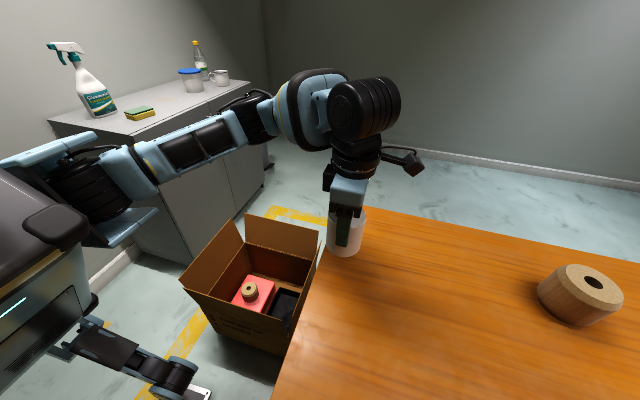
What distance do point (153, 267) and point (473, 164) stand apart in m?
3.02

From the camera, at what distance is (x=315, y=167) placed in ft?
7.89

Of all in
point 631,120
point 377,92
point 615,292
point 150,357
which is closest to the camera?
point 377,92

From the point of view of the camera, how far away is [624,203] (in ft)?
6.90

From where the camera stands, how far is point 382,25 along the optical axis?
2.04 metres

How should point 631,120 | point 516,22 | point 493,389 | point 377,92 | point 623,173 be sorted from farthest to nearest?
point 623,173 > point 631,120 > point 516,22 > point 493,389 > point 377,92

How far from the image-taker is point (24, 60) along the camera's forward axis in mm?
885

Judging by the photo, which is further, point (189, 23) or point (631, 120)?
point (631, 120)

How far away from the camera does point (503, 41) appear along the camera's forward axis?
6.181 ft

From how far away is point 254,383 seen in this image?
101.9 cm

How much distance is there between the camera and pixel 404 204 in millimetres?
1992

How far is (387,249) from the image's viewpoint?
52.3 cm

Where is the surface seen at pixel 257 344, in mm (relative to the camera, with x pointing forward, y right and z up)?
(1089, -293, -677)

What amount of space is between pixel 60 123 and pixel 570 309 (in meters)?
1.67

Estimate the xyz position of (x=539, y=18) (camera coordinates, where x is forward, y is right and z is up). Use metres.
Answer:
(1.752, 1.654, 1.368)

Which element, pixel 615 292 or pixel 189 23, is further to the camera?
pixel 189 23

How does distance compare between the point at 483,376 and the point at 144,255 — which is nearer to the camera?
the point at 483,376

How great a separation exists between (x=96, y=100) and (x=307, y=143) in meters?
1.14

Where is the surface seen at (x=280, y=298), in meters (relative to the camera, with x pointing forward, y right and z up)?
(1.310, -0.223, -0.555)

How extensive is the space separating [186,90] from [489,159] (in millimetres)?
2794

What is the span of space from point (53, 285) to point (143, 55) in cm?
146.9

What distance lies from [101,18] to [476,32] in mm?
2490

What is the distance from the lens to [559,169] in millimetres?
2331
